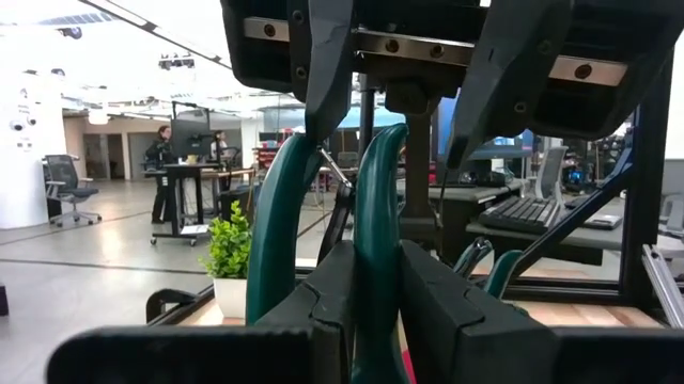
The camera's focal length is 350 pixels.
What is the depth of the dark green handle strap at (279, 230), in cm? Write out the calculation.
Real size ≈ 1.2 cm
Edges: (254, 225), (296, 234)
Size in the image = √((296 − 254)² + (234 − 225)²) = 43 px
Depth = focal length × real size ÷ size in the image = 350 × 1.2 ÷ 43 = 9.8 cm
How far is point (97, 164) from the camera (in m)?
5.594
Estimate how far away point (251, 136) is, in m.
5.112
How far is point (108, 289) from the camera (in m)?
2.747
